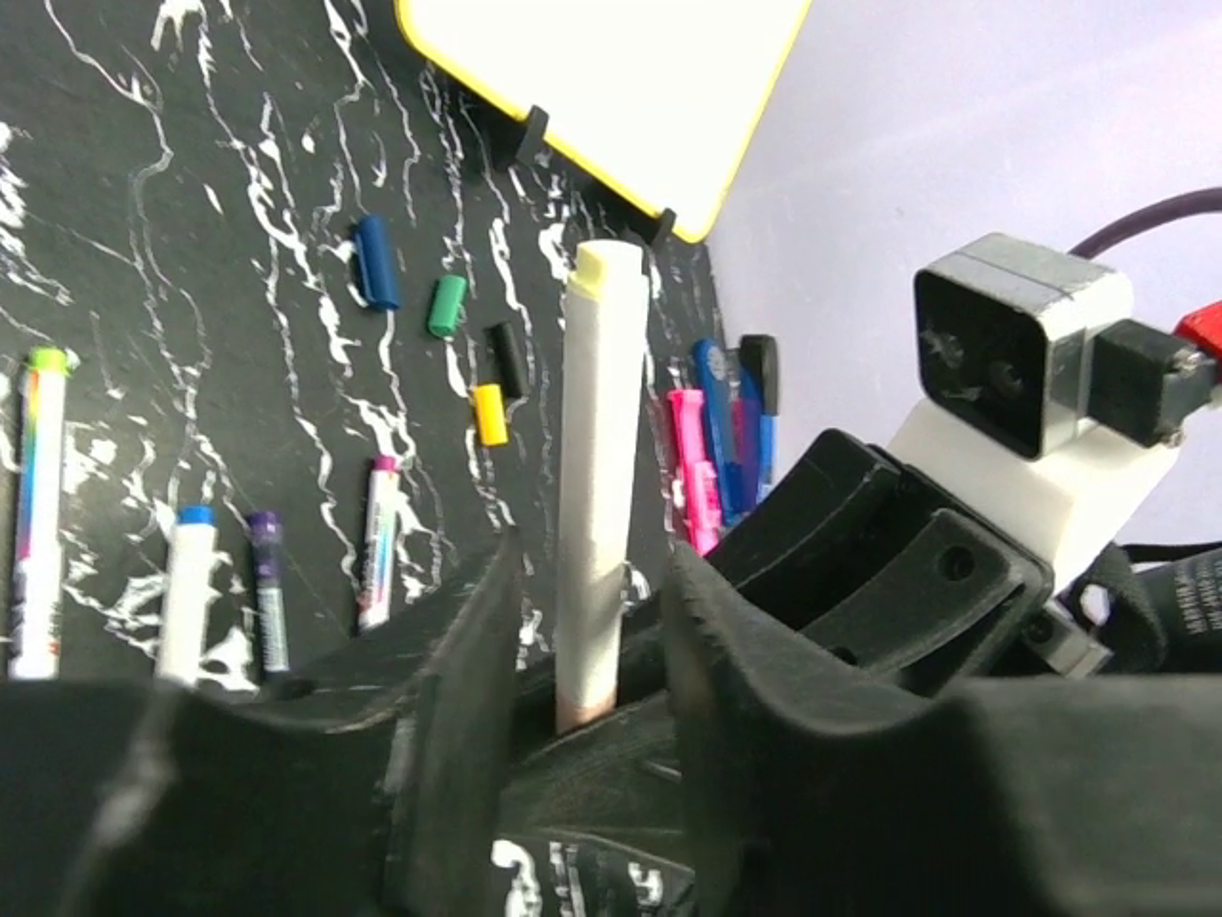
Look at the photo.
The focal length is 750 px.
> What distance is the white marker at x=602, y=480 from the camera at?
13 centimeters
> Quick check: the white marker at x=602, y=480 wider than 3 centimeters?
no
